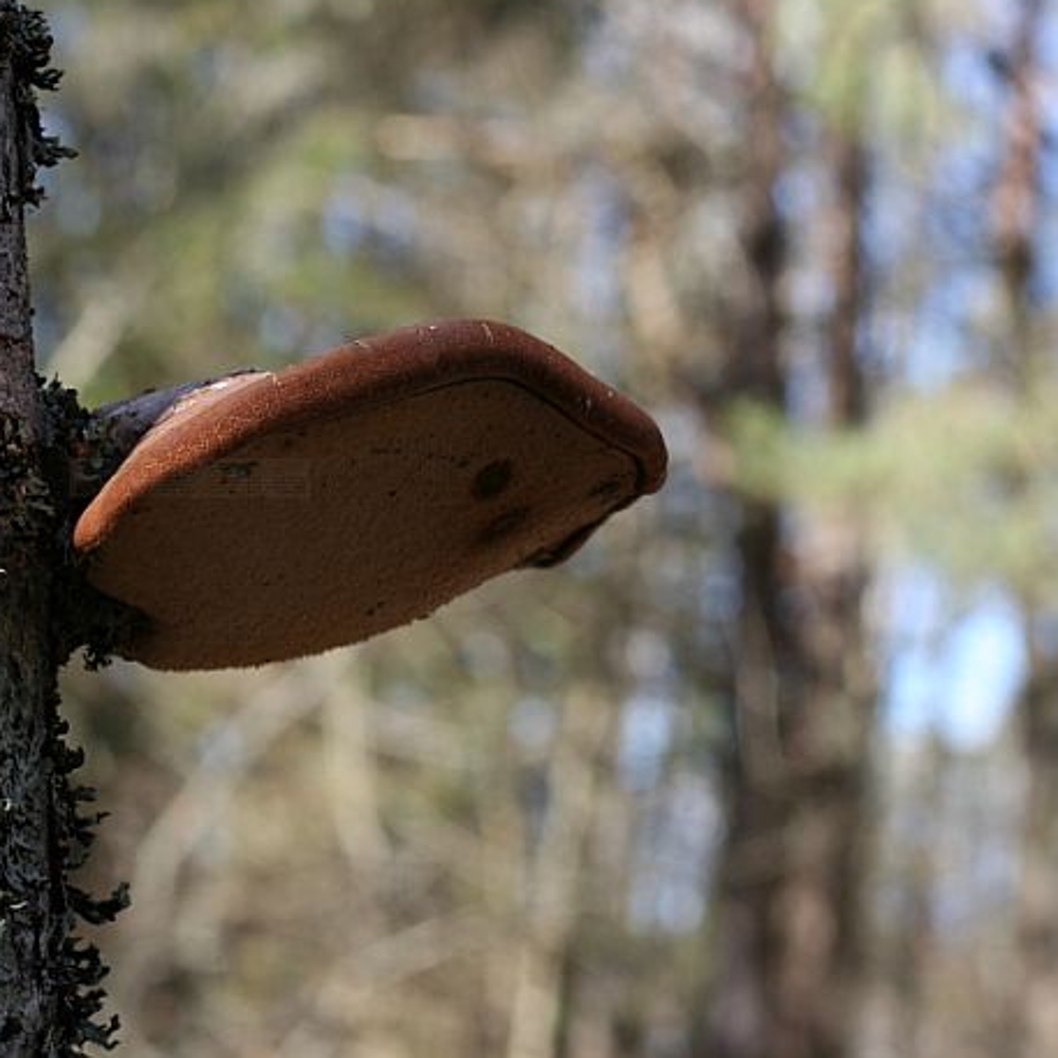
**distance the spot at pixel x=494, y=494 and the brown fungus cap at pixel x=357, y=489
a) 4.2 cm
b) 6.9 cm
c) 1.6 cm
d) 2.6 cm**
a) 4.2 cm

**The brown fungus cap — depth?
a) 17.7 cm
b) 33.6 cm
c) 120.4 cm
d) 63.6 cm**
d) 63.6 cm

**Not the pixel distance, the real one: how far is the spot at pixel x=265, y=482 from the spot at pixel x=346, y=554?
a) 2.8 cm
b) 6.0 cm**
b) 6.0 cm

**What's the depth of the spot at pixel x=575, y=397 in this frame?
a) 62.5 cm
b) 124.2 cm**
a) 62.5 cm

